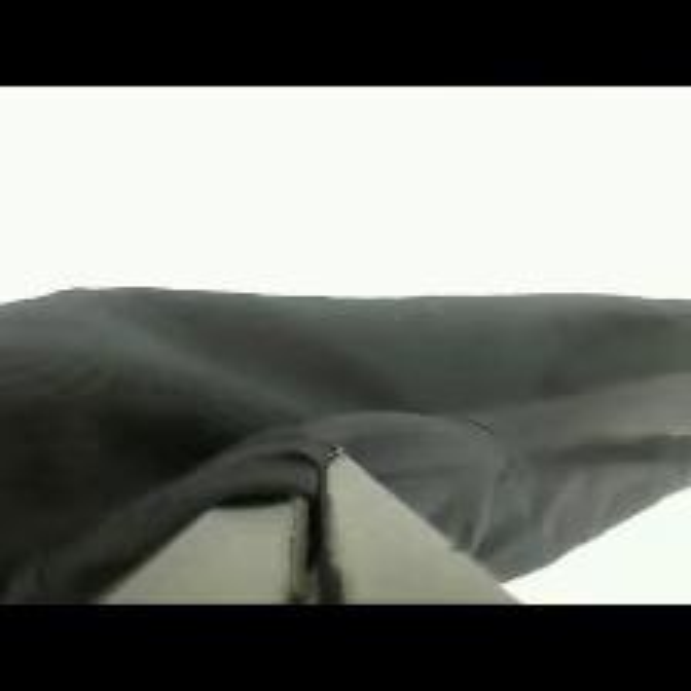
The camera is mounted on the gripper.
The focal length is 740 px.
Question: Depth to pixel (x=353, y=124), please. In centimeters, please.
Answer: Roughly 28 cm from the viewpoint.

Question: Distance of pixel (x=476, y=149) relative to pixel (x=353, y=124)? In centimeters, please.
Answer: I'd say 8 cm.

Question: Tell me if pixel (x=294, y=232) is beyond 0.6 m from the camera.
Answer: nope

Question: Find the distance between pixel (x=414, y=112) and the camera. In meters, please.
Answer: Estimated at 0.30 m.

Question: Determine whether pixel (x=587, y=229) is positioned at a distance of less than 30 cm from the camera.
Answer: nope

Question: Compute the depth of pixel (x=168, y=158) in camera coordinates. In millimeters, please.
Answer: The camera is 230 mm from pixel (x=168, y=158).

